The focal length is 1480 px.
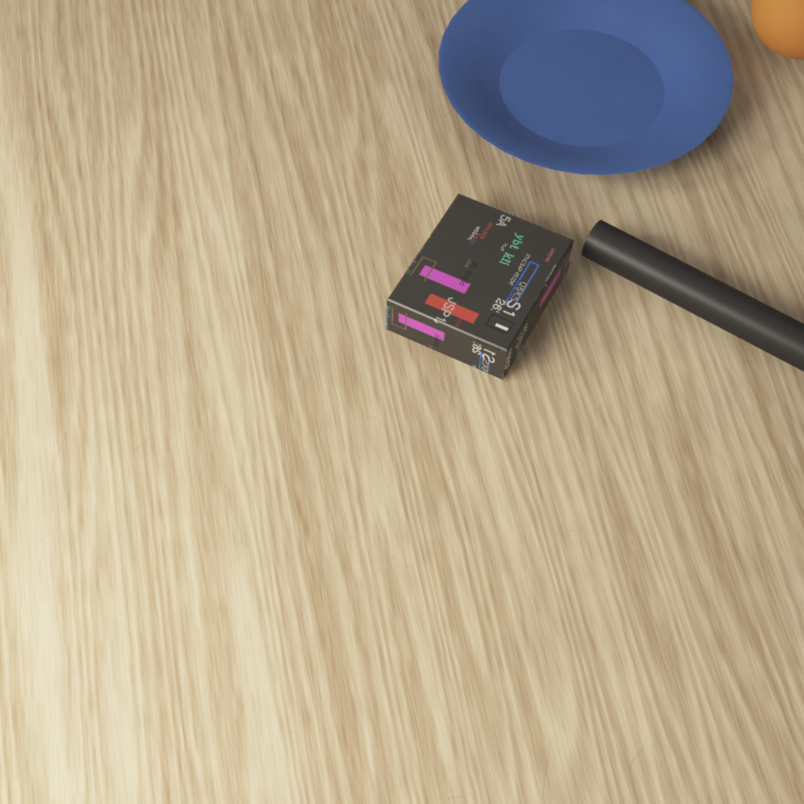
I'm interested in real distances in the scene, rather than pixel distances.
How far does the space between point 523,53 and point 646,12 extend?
3.54 inches

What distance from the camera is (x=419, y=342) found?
34.02 inches

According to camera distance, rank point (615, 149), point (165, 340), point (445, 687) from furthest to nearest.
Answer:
point (615, 149), point (165, 340), point (445, 687)

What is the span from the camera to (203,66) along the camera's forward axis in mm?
990

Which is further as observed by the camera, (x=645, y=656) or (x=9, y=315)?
(x=9, y=315)

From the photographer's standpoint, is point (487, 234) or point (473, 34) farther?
point (473, 34)

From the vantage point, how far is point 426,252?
0.866 meters

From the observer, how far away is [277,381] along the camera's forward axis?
33.43 inches

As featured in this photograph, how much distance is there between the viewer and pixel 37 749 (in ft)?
2.377

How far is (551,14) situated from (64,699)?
565 mm

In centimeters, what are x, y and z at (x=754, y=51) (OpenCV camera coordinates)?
(24.1, -23.9, 101.0)

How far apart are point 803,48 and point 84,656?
601 mm

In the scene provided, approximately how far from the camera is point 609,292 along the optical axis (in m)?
0.891

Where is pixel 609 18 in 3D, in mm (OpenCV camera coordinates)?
(142, -263, 1013)

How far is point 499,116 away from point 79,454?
0.352 metres

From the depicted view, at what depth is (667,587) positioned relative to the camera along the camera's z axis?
0.782 metres

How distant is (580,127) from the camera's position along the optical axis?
3.152ft

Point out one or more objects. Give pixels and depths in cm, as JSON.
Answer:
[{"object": "plate", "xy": [587, 80], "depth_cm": 98.5}]
